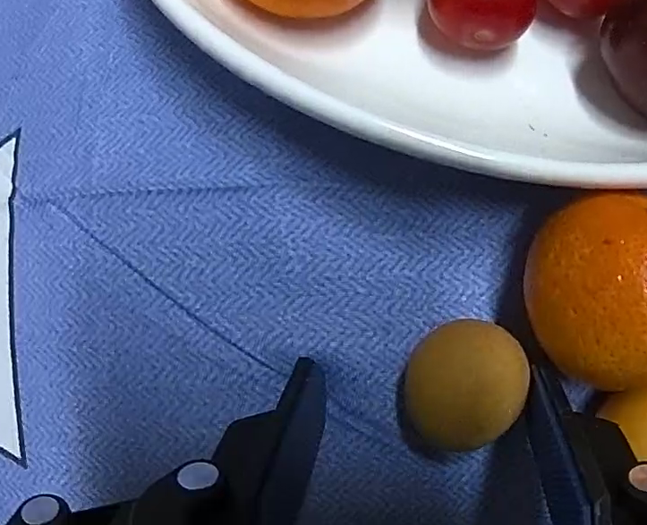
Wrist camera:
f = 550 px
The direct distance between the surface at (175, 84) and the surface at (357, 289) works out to 7.5 cm.
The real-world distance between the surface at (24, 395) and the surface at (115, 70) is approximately 9.4 cm.
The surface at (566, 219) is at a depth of 10.4 cm.
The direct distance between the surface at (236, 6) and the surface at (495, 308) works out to 10.1 cm.
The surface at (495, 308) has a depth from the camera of 13.1 cm.
